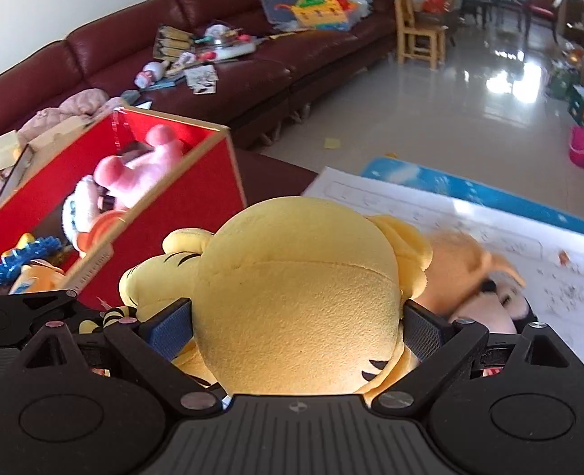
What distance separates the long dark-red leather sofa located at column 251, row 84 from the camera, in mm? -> 1347 millimetres
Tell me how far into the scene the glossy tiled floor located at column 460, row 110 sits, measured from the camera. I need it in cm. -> 176.5 centimetres
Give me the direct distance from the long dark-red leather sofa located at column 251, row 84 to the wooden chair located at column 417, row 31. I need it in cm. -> 163.0 centimetres
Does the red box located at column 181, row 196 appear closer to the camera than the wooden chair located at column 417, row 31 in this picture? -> yep
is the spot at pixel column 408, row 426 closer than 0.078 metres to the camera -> yep
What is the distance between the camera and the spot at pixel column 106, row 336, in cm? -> 7.8 centimetres
